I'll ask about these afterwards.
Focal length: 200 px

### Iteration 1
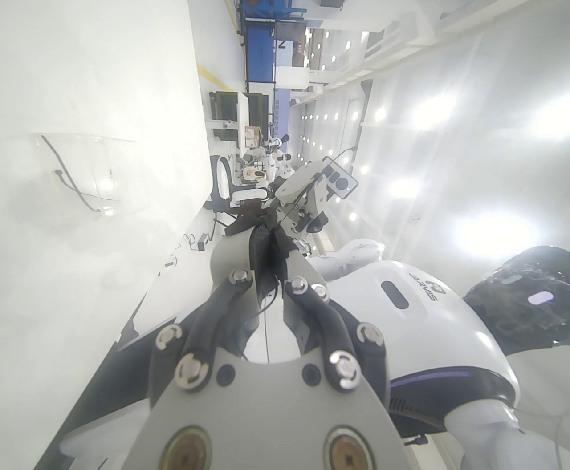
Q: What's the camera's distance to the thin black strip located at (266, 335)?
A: 1.3 feet.
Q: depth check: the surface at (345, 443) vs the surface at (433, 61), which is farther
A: The surface at (433, 61).
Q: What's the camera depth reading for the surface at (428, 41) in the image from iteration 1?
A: 12.3 feet.

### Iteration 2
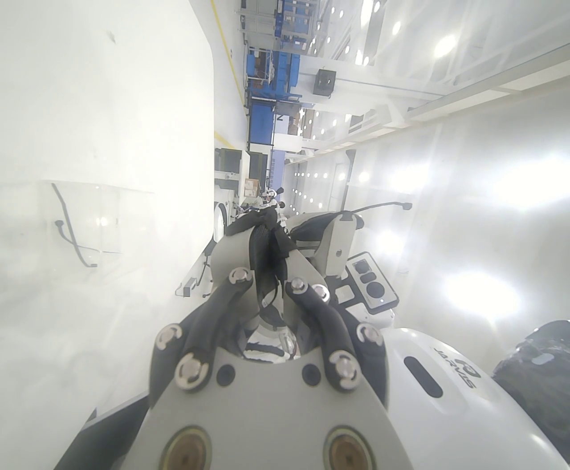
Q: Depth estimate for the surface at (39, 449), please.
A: 0.6 feet.
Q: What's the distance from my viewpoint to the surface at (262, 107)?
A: 17.7 feet.
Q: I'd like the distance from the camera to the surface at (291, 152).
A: 22.2 feet.

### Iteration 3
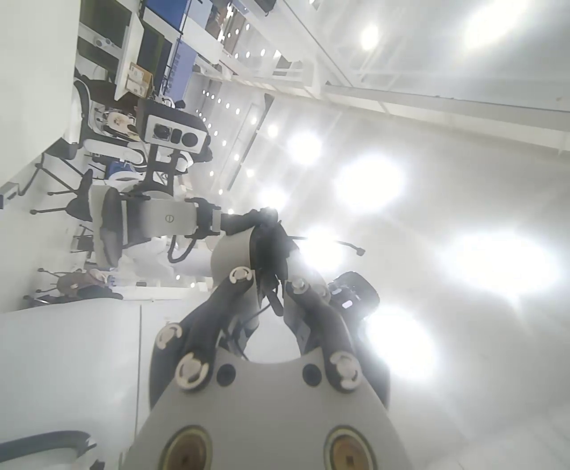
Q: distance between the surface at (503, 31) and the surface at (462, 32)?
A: 1.9 feet.
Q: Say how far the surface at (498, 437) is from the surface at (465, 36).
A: 17.7 feet.
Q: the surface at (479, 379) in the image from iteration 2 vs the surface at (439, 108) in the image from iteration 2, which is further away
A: The surface at (439, 108) in the image from iteration 2.
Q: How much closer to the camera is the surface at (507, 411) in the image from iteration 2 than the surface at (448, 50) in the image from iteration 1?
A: 10.9 feet.
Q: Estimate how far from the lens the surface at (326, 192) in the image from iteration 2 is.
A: 23.0 feet.
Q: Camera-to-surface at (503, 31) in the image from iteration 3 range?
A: 7.9 feet.
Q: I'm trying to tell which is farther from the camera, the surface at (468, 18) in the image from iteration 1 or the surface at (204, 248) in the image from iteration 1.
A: The surface at (468, 18) in the image from iteration 1.
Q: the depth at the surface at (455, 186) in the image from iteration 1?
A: 11.9 feet.
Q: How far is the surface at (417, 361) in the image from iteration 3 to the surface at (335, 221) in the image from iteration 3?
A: 8.7 feet.
